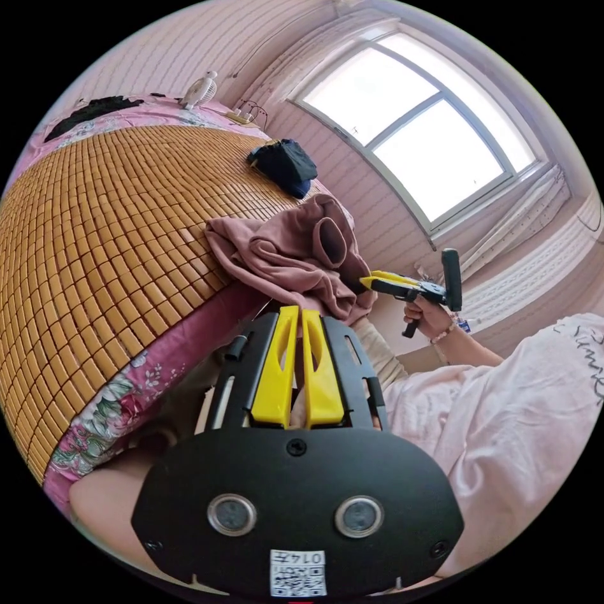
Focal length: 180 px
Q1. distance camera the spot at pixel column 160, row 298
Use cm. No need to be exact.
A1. About 25 cm from the camera.

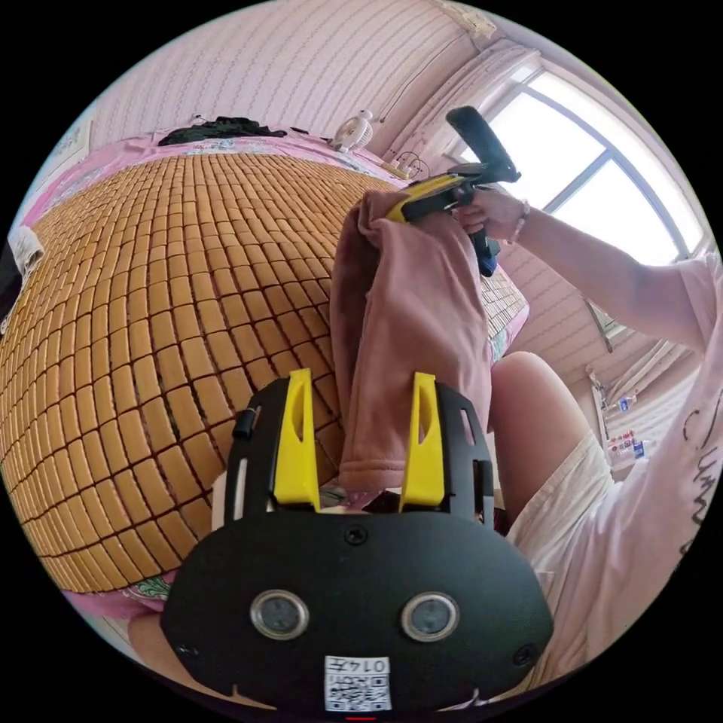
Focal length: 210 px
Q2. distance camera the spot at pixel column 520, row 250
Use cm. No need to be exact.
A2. About 145 cm from the camera.

